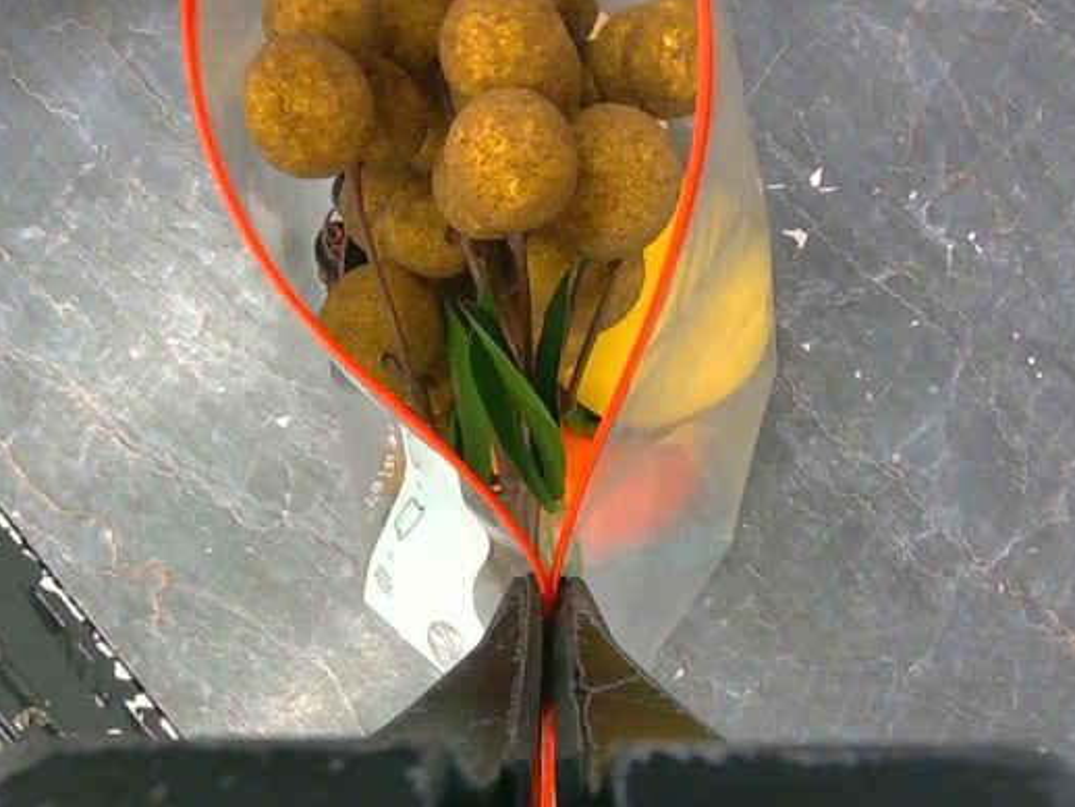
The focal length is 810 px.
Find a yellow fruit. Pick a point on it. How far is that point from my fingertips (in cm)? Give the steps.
Where the fingertips would meet: pixel (549, 588), depth ≈ 14.9 cm
Yellow fruit: pixel (308, 104), depth ≈ 12.3 cm
Forward = object depth - fingertip depth = 12.3 - 14.9 = -2.6 cm
Right of the fingertips ≈ -3.7 cm
Down from the fingertips ≈ -7.7 cm
Straight-line distance = √(forward² + right² + down²) = √((-2.6)² + (-3.7)² + (-7.7)²) = 8.9 cm
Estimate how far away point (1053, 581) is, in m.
0.369
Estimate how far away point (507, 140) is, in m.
0.120
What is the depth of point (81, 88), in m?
0.326
